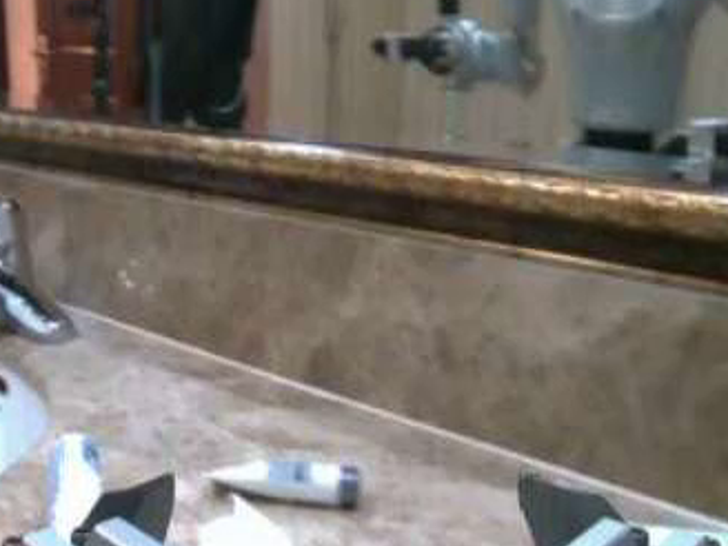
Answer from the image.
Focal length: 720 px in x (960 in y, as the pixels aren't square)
The depth of the white tube located at 291,484 is 52.8 cm.
In this image, the depth of pixel 41,400 is roughly 67.0 cm.
Measured from the camera, pixel 638,69 is 141.6 cm away.
By my estimate, pixel 322,285 is 68.0 cm from the camera.
In this photo, of pixel 402,282 and pixel 214,516, the more distant one is pixel 402,282.
In this image, the depth of pixel 373,531 is roughly 51.4 cm.
